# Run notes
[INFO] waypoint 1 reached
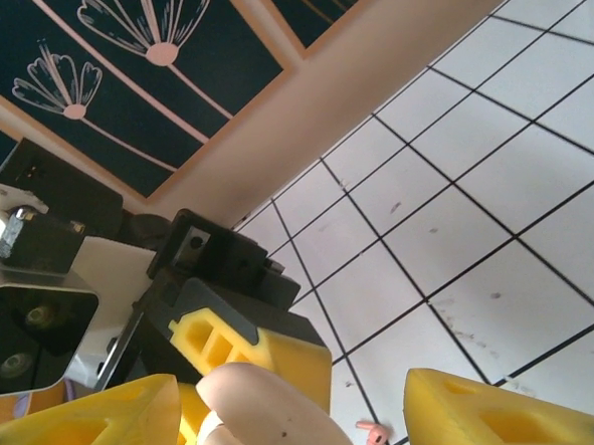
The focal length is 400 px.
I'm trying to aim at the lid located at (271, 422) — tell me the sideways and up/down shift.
0.4 centimeters left; 0.4 centimeters down
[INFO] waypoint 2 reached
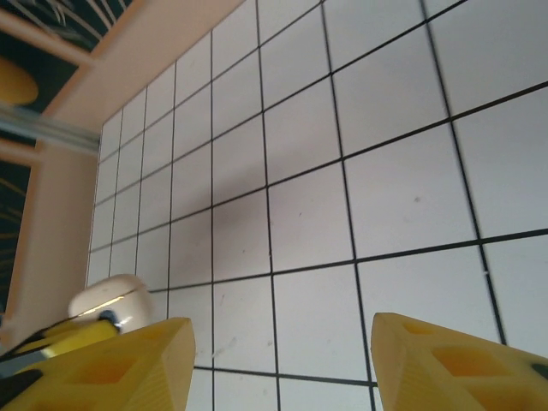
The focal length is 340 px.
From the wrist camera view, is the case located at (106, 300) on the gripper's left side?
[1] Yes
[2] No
1
